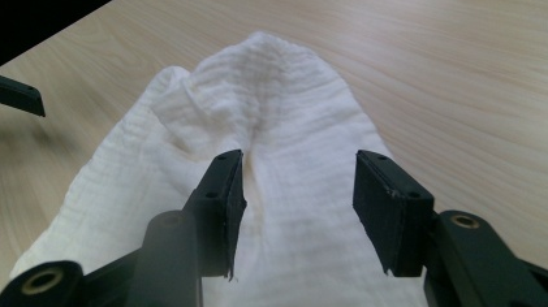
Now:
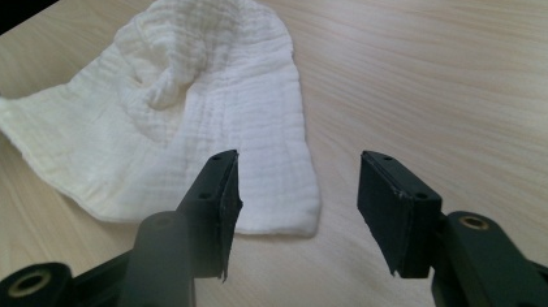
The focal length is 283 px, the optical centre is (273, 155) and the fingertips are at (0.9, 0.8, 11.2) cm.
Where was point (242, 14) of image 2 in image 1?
[286, 60]
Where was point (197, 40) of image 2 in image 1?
[252, 97]
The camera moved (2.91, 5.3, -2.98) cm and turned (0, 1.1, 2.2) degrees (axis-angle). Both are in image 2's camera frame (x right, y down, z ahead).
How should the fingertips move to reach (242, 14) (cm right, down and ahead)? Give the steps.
In image 1: (286, 60)
Lens distortion: small
With the camera's turn undone = (286, 60) rotated by (0, -1.1, -2.2) degrees = (277, 60)
Disparity in y = 60 - 14 = 46 px
Pixels from centre = 60 - 155 = -95 px
Depth = (focal length × move down - pixels from centre × move ahead) / disparity = (283 × 5.3 - (-95) × (-2.98)) / 46 = (1499.9 - 283.1) / 46 = 1216.8 / 46 = 26.5 cm
Right of the camera = (x - centre x) × depth / focal length = (242 - 273) × 26.5 / 283 = -2.9 cm
Down from the camera = (y - centre y) × depth / focal length = (14 - 155) × 26.5 / 283 = -13.2 cm
From the fingertips = (right, down, depth) - fingertips = (-2.9, -13.2, 26.5) - (0.9, 0.8, 11.2) = (-3.8, -14.0, 15.3) cm
Between the fingers? no
